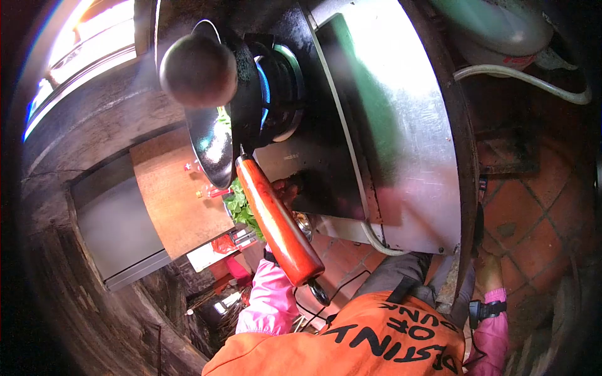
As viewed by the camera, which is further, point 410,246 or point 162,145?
point 162,145

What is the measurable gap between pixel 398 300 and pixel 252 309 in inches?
13.43

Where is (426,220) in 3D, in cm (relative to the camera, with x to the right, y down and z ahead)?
(22.1, 6.0, 33.5)

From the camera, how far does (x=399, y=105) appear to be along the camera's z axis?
0.292m

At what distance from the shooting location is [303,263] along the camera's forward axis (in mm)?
145

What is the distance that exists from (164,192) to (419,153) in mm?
1046

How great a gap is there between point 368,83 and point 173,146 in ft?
3.178

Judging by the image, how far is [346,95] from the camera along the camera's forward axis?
0.373 metres

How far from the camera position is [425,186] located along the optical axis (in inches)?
12.40

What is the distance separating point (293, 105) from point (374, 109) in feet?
0.522

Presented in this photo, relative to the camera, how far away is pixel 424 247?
1.195ft

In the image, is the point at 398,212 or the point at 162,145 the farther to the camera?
the point at 162,145

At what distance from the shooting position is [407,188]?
348mm

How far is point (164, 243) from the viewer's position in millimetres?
731

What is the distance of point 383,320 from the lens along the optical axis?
8.49 inches

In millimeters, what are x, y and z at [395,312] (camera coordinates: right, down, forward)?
(128, 194, 241)

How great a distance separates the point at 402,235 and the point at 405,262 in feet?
0.724

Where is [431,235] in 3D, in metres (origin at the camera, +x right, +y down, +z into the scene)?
(0.241, 0.095, 0.339)

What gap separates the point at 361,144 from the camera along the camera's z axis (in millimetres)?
394

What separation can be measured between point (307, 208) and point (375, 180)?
21.9cm
